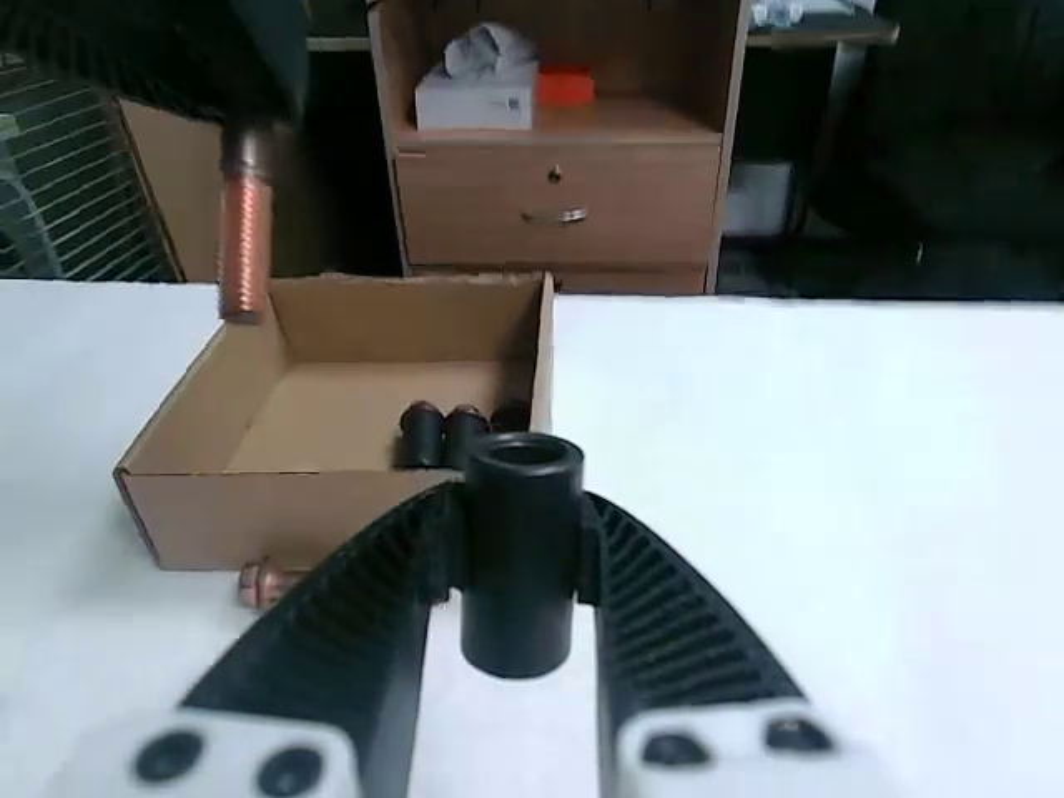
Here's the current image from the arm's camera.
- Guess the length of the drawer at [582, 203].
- ~0.397 m
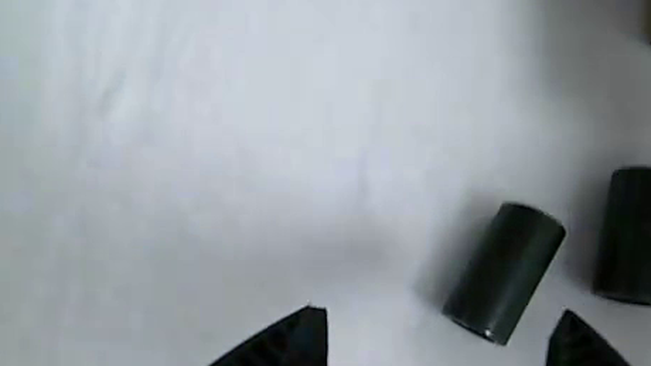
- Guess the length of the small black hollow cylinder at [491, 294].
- ~0.033 m
